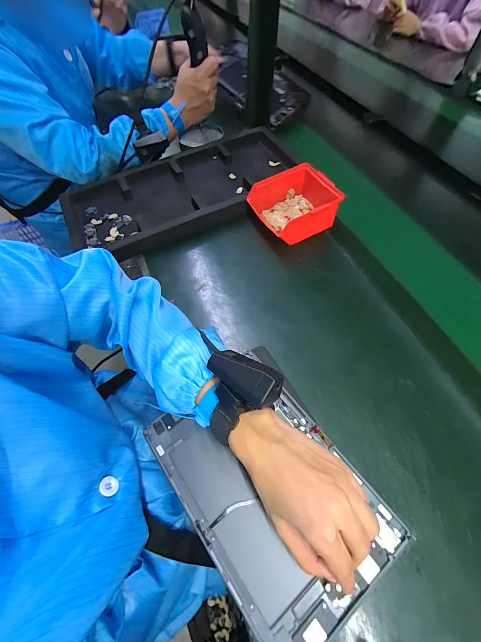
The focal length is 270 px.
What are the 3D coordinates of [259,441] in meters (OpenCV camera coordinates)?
(0.018, 0.112, 0.252)

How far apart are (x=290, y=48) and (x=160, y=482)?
5.848 feet

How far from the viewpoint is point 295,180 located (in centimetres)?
52.2

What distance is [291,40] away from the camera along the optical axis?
4.195 ft

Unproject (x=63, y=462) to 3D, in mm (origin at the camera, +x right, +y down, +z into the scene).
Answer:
(-163, 131, 249)

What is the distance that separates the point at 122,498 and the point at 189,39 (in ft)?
2.576

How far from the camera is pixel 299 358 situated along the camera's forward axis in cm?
39.7

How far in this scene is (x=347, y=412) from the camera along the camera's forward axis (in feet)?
1.169

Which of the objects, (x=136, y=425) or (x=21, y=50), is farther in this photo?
(x=21, y=50)

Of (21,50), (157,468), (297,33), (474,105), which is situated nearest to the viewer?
(157,468)

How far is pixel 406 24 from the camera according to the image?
1043 millimetres

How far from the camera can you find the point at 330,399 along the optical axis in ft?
1.197

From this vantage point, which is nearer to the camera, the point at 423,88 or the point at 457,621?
the point at 457,621

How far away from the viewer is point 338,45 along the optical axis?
119.9cm

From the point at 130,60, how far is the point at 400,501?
45.53 inches

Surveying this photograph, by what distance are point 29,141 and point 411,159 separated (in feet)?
2.780

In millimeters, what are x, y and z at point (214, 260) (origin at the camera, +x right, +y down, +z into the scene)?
(-46, -108, 484)

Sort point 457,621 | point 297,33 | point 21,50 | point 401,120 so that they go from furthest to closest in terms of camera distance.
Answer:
point 297,33 → point 401,120 → point 21,50 → point 457,621

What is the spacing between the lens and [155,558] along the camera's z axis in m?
0.344

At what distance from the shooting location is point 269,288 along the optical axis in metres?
0.458

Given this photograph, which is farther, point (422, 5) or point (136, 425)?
point (422, 5)

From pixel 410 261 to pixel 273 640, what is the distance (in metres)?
0.577

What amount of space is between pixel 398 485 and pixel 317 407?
4.70 inches
